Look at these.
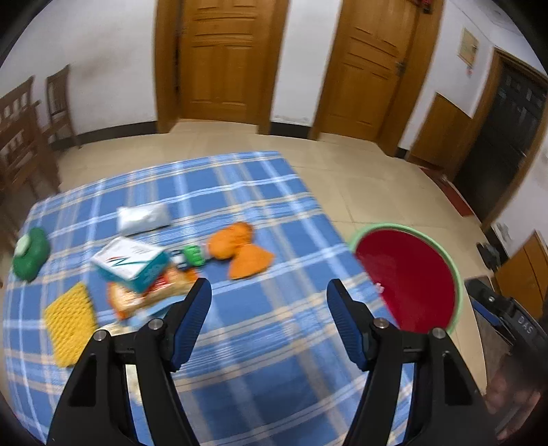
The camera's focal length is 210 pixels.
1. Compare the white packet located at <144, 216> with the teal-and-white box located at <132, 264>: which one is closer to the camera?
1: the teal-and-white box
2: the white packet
1
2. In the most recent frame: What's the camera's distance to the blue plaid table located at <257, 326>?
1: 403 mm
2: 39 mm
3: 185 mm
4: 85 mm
3
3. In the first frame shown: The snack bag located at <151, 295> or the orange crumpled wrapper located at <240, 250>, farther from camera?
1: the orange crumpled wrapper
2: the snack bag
1
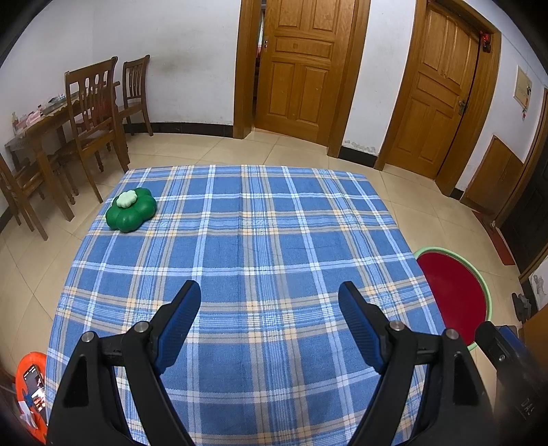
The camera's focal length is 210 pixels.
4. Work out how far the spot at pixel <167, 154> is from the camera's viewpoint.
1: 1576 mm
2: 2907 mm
1
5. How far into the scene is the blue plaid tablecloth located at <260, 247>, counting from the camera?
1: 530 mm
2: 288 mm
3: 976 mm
2
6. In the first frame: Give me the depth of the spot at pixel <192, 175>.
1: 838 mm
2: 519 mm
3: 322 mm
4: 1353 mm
3
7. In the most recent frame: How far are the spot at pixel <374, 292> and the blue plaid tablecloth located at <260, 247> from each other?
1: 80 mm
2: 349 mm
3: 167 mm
3
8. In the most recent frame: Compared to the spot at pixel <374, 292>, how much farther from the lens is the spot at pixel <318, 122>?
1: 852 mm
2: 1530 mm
2
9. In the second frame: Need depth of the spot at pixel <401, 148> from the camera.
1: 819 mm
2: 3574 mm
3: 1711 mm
3
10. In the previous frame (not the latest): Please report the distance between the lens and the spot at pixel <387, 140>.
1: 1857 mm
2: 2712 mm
1
